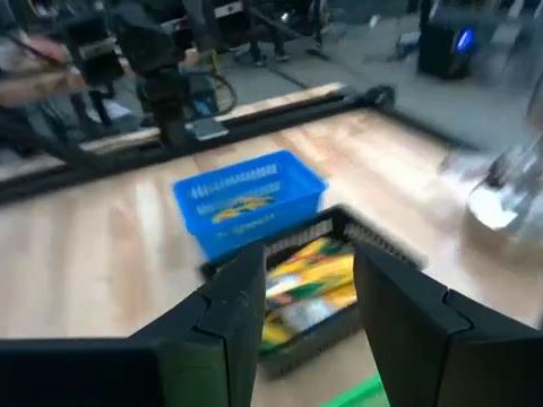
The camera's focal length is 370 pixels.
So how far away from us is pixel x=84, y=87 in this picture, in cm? Pixel x=84, y=87 sits about 145 cm away.
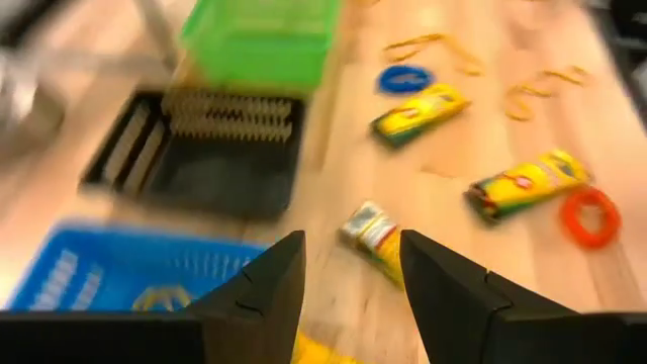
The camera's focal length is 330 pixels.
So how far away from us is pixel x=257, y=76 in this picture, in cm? Pixel x=257, y=76 sits about 35 cm away.
